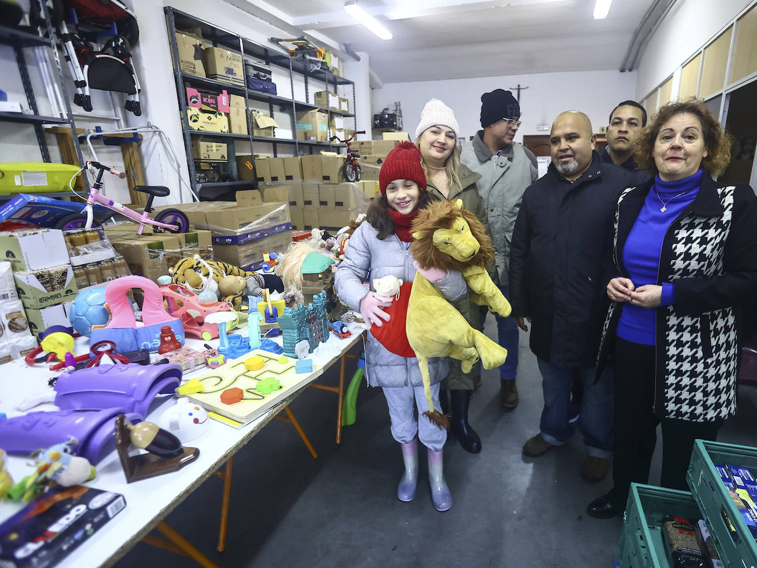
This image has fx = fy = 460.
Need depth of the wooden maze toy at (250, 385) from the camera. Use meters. 1.48
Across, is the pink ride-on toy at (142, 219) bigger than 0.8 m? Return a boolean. false
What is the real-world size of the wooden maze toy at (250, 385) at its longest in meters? 0.43
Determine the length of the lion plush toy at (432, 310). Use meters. 0.72
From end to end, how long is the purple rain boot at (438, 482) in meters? 0.26
